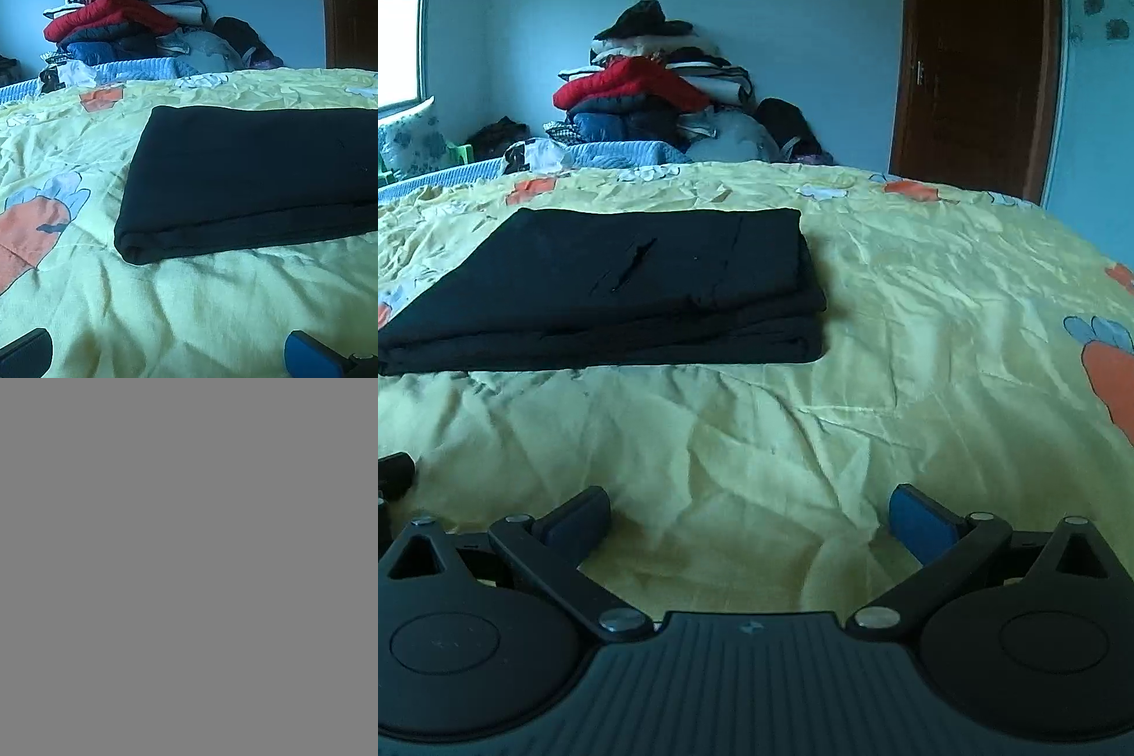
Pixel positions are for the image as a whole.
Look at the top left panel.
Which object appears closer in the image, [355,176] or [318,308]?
[318,308]

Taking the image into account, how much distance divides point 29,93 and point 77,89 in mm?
286

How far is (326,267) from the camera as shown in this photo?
183 mm

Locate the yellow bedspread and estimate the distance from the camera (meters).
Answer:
(227,301), 0.169 meters

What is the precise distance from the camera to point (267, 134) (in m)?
0.303

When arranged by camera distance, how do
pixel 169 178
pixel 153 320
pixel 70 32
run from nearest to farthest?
pixel 153 320, pixel 169 178, pixel 70 32

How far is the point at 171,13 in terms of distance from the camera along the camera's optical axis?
6.357 feet

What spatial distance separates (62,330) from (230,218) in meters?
0.107

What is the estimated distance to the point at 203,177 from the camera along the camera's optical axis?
0.241 m

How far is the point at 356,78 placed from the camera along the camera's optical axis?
23.81 inches

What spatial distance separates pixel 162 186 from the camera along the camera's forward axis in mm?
236

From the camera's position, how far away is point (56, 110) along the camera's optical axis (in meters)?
0.583

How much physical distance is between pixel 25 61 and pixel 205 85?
241.7cm

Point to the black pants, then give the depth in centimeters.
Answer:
(295, 179), 22.4 centimeters

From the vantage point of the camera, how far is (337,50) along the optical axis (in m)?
2.202

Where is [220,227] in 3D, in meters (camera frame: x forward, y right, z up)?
(0.200, 0.017, -0.021)

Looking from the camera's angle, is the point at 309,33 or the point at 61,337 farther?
the point at 309,33

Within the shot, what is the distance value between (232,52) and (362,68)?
96.2 centimetres

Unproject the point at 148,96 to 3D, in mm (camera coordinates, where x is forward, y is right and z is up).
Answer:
(564, -62, 147)
